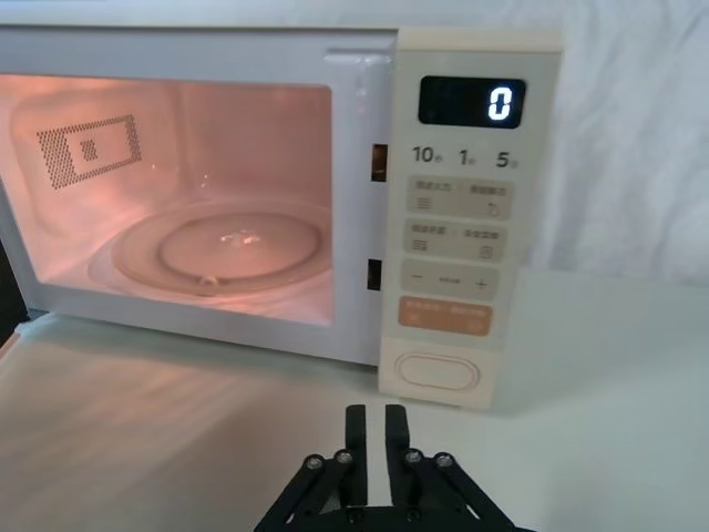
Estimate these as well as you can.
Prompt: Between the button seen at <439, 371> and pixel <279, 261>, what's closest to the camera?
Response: The button seen at <439, 371> is nearer.

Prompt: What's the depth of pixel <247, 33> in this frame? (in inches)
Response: Approximately 9.0 inches.

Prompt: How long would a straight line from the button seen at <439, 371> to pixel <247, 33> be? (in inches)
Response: Just about 9.3 inches.

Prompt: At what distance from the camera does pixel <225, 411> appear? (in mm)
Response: Depth: 320 millimeters.

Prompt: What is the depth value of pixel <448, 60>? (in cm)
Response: Roughly 21.4 centimeters.

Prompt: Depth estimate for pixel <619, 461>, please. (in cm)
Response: Looks like 28.8 centimeters.

